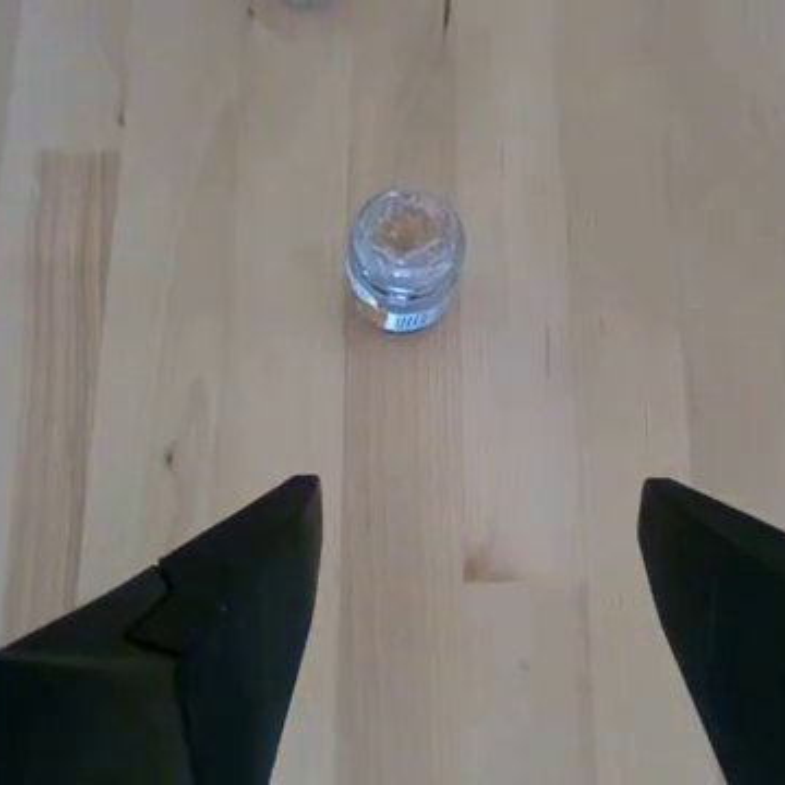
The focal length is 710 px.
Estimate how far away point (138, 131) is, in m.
0.295
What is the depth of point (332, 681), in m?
0.255
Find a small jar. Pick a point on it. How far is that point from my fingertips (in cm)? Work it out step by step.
Where the fingertips would meet: pixel (489, 509), depth ≈ 10.9 cm
Small jar: pixel (408, 230), depth ≈ 23.7 cm
Ahead = object depth - fingertip depth = 23.7 - 10.9 = 12.8 cm
Right of the fingertips ≈ -1.4 cm
Down from the fingertips ≈ -7.2 cm
Distance = √(ahead² + right² + down²) = √(12.8² + (-1.4)² + (-7.2)²) = 14.8 cm
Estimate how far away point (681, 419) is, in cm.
29.1
